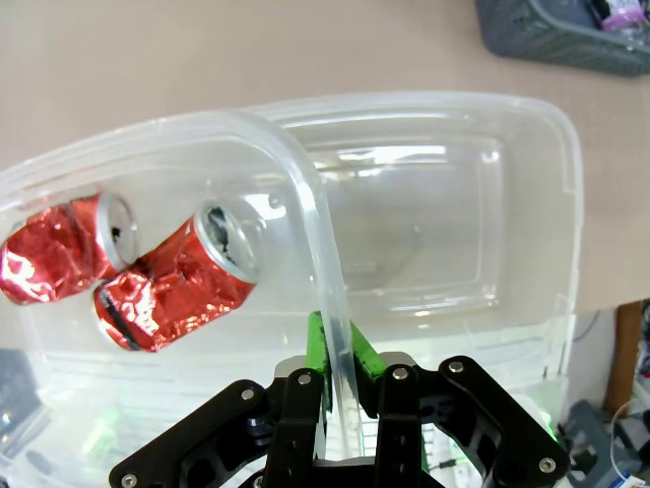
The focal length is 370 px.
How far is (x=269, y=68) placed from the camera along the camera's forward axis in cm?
30.0

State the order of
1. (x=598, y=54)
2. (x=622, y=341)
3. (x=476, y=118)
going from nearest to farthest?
(x=598, y=54) < (x=476, y=118) < (x=622, y=341)

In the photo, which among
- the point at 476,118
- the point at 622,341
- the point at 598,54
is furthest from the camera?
the point at 622,341

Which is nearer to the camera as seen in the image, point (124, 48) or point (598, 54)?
point (598, 54)

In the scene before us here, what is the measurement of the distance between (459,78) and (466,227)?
0.446 feet

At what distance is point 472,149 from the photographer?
30.5 cm

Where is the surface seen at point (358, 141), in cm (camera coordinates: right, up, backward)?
(2.8, 9.5, -31.1)

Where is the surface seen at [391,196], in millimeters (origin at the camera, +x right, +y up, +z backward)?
(58, 48, -321)

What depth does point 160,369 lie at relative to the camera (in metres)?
0.38

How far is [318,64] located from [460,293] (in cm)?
24.9

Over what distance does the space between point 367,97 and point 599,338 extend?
153.7 cm

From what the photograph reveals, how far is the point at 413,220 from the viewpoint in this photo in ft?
1.06

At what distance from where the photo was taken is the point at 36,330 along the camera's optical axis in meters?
0.40

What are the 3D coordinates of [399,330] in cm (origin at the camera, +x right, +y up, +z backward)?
(7.3, -7.8, -35.1)

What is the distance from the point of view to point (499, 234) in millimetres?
321

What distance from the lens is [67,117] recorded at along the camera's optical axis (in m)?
0.32

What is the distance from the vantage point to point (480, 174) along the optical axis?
309 mm

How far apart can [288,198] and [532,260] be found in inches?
9.52

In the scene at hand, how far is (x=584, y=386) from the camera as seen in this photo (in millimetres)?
1283

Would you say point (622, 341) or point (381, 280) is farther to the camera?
point (622, 341)

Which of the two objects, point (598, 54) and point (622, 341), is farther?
point (622, 341)

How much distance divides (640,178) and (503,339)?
24.0 centimetres

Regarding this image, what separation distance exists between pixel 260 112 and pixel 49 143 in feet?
0.87
